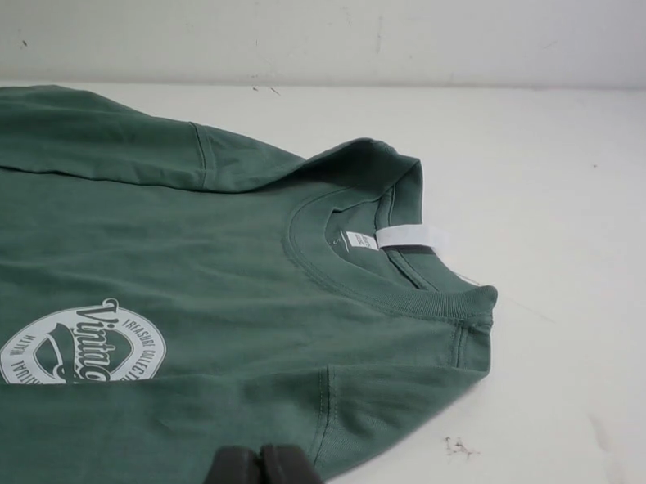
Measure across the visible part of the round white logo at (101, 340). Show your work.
True size ≈ 8.1 cm
Opposite edges: (5, 345), (161, 337)
Apparent size = √((161 − 5)² + (345 − 337)²) = 156 px
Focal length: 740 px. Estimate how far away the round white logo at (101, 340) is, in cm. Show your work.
Distance = focal length × true size / apparent size = 740 × 8.1 / 156 = 38.4 cm
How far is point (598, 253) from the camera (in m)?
0.481
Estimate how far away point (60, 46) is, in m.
0.735
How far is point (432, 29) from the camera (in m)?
0.737
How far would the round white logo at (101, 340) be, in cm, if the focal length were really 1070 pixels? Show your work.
Distance = focal length × true size / apparent size = 1070 × 8.1 / 156 = 55.6 cm
